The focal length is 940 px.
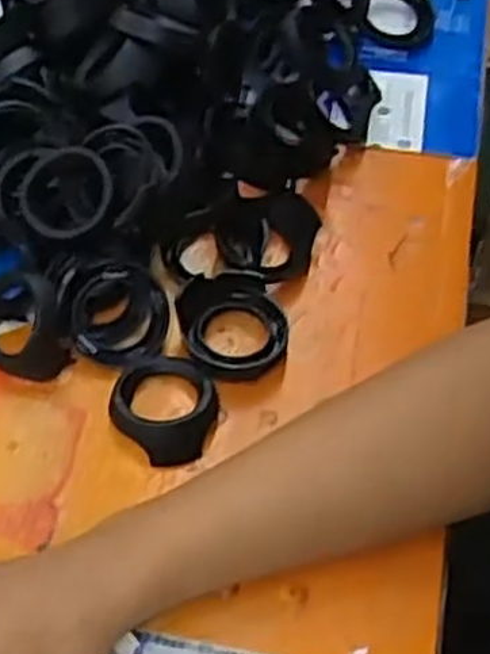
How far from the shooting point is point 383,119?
0.672m

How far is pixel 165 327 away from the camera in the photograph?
0.563 metres

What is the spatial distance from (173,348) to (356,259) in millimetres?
135

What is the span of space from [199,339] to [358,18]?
0.294 metres

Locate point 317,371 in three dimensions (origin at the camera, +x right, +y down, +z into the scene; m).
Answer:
(0.043, 0.027, 0.567)

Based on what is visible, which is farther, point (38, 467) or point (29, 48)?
point (29, 48)

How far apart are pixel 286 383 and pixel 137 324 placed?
0.099 m

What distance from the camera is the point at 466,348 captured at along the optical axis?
1.552ft

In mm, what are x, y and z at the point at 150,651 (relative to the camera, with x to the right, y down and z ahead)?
(-47, 165, 460)

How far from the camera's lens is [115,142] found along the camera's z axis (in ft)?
1.843

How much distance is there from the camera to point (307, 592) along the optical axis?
48.2 cm

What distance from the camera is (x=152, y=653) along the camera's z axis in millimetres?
460

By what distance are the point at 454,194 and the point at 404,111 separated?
7.9 centimetres

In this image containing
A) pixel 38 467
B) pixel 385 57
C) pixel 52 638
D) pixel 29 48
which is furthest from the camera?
pixel 385 57

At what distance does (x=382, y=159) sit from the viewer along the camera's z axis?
0.653m

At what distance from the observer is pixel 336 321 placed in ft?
1.910

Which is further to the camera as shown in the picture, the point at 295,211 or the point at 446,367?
the point at 295,211

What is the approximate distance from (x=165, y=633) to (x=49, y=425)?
14.0cm

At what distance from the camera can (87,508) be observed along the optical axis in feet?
1.667

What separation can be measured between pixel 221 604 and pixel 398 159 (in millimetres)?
331

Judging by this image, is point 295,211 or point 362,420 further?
point 295,211

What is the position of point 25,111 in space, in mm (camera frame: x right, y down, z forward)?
(-137, -133, 586)

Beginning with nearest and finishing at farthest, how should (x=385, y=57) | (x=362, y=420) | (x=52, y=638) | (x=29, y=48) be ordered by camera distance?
(x=52, y=638) → (x=362, y=420) → (x=29, y=48) → (x=385, y=57)
